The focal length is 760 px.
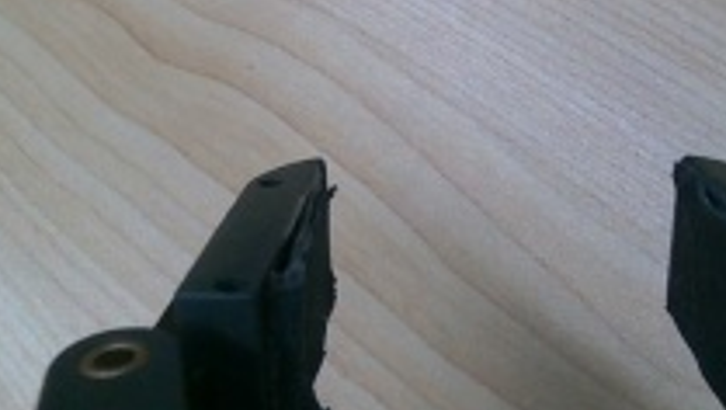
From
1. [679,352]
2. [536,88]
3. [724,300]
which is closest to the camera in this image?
[724,300]

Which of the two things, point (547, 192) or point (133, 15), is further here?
point (133, 15)

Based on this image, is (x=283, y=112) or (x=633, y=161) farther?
(x=283, y=112)

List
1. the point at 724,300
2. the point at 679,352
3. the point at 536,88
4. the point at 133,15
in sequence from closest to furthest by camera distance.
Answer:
the point at 724,300
the point at 679,352
the point at 536,88
the point at 133,15

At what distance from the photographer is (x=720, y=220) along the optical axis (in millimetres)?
81

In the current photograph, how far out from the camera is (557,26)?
16.3cm

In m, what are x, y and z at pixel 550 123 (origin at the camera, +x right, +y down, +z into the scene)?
(0.040, -0.017, 0.156)

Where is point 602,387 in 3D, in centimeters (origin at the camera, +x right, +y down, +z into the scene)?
(4.4, 3.3, 13.6)

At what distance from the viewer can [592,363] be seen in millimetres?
138

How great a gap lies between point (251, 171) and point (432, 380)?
6.0cm

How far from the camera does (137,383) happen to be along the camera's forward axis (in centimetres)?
6.6

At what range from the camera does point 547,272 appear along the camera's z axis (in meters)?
0.146

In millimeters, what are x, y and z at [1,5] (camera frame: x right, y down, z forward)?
(-92, -51, 200)

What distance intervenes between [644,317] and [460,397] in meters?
0.038

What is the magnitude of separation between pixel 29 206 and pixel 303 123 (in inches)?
2.53

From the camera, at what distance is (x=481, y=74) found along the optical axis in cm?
16.3

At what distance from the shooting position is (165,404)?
63 mm

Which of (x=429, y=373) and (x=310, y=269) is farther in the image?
(x=429, y=373)

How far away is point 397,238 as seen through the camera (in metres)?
0.155

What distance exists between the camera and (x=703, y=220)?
86mm

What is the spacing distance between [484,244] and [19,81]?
0.120m

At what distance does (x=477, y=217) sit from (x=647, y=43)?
2.12 inches

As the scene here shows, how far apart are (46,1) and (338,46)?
8.0cm
